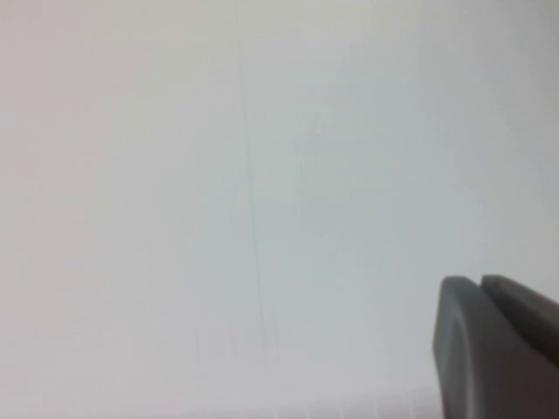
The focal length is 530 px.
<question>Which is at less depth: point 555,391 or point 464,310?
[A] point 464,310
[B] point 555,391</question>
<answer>B</answer>
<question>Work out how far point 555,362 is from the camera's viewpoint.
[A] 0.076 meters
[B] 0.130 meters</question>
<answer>A</answer>
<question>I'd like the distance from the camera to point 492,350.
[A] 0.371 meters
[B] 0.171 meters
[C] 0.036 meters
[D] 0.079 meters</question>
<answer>D</answer>
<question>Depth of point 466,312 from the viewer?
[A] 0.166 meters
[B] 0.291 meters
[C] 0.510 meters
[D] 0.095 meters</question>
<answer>D</answer>
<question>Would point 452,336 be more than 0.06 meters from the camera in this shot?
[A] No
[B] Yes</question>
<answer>B</answer>
